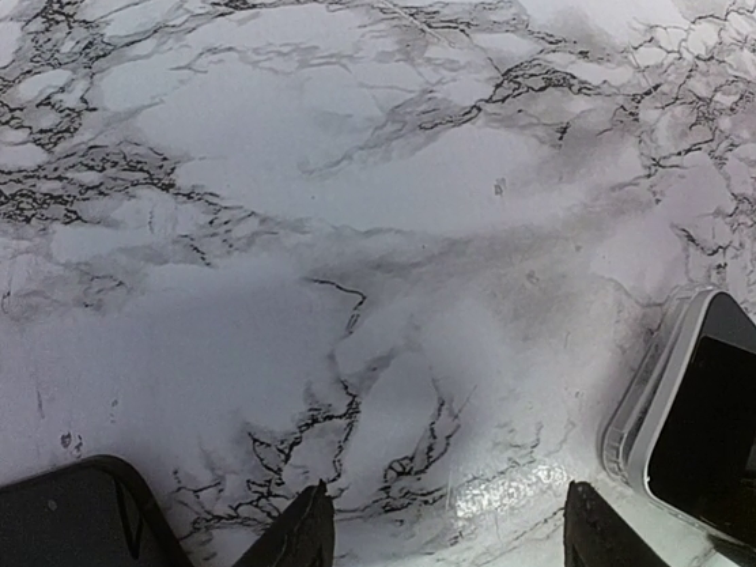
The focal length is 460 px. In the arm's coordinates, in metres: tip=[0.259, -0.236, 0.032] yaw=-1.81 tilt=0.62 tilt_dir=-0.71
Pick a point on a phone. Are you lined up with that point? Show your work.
Phone: pixel (714, 434)
Where the gripper would land if it went straight down: (418, 474)
Gap right in the image ≈ 0.088 m
Gap up in the image ≈ 0.003 m
Image right, in the arm's axes = (cos(yaw), sin(yaw)) = (cos(-1.81), sin(-1.81)) = (-0.237, -0.972)
Image up, in the arm's axes = (-sin(yaw), cos(yaw)) = (0.972, -0.237)
Move = gap right · image right + gap up · image up = 0.088 · (-0.237, -0.972) + 0.003 · (0.972, -0.237) = (-0.018, -0.086) m
New position = tip + move = (0.259, -0.236) + (-0.018, -0.086) = (0.241, -0.322) m
Length of the move = √((-0.018)² + (-0.086)²) = 0.088 m
Lined up (within 0.02 m)? 0.088 ≥ 0.02, so no
